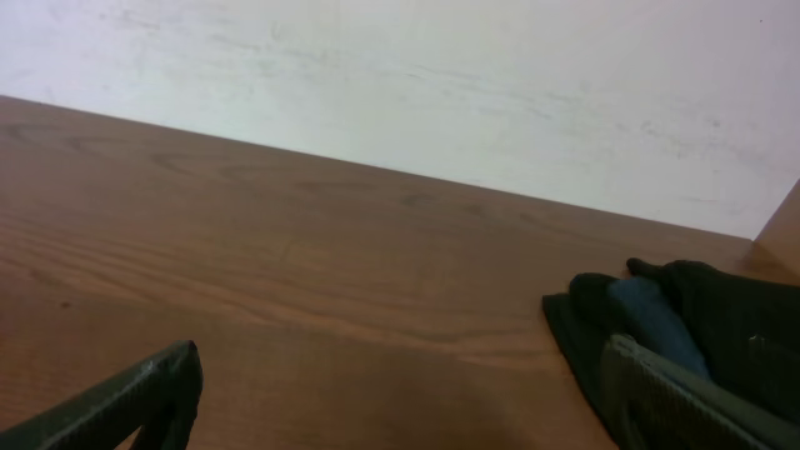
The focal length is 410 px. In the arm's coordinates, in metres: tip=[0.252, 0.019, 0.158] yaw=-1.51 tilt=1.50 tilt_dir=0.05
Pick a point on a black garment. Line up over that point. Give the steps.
Black garment: at (738, 311)
Where the gripper would land: below the picture
Gap right in the picture ≈ 0.353 m
Gap up in the picture ≈ 0.236 m
Picture right, in the arm's axes = (cos(yaw), sin(yaw)) = (cos(-1.51), sin(-1.51)) = (0.061, -0.998)
Picture up, in the arm's axes = (-sin(yaw), cos(yaw)) = (0.998, 0.061)
Move = gap right * picture right + gap up * picture up = 0.353 * (0.061, -0.998) + 0.236 * (0.998, 0.061) = (0.257, -0.338) m
Target = tip + move = (0.252, 0.019) + (0.257, -0.338) = (0.509, -0.319) m
Length of the move = sqrt(0.257^2 + (-0.338)^2) = 0.425 m
Lined up before the move (within 0.02 m)? 0.425 >= 0.02, so no
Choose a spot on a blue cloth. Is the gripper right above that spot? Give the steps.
Blue cloth: at (654, 323)
Where the gripper would land: below the picture
Gap right in the picture ≈ 0.259 m
Gap up in the picture ≈ 0.215 m
Picture right, in the arm's axes = (cos(yaw), sin(yaw)) = (cos(-1.51), sin(-1.51)) = (0.061, -0.998)
Picture up, in the arm's axes = (-sin(yaw), cos(yaw)) = (0.998, 0.061)
Move = gap right * picture right + gap up * picture up = 0.259 * (0.061, -0.998) + 0.215 * (0.998, 0.061) = (0.230, -0.245) m
Target = tip + move = (0.252, 0.019) + (0.230, -0.245) = (0.482, -0.226) m
Length of the move = sqrt(0.230^2 + (-0.245)^2) = 0.336 m
Lined up (within 0.02 m)? 0.336 >= 0.02, so no
